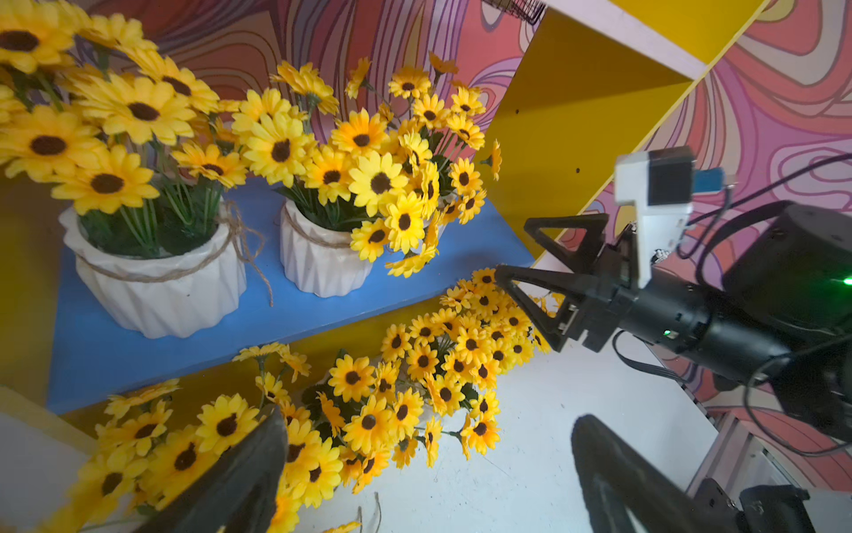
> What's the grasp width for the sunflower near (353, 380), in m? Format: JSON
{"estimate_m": 0.04}
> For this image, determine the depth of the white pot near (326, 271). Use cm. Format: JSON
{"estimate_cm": 26}
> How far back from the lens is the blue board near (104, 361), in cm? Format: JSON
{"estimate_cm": 20}
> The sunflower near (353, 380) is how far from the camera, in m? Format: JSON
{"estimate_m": 0.25}
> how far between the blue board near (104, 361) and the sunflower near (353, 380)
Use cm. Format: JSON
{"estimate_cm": 17}
